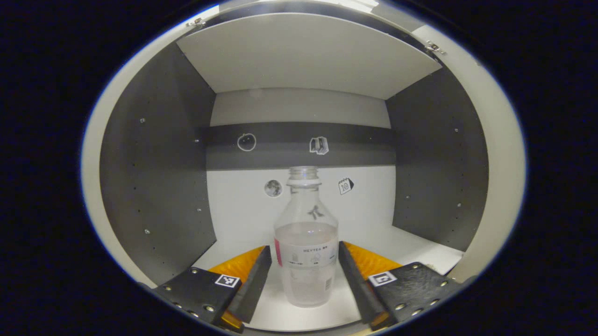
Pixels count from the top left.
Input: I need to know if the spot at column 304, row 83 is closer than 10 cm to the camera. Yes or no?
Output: No
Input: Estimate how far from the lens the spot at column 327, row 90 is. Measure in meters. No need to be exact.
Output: Close to 0.35 m.
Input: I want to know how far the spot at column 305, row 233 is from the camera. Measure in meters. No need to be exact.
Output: I'd estimate 0.11 m.
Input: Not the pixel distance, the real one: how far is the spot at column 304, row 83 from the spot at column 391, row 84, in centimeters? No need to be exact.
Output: About 24 cm apart.
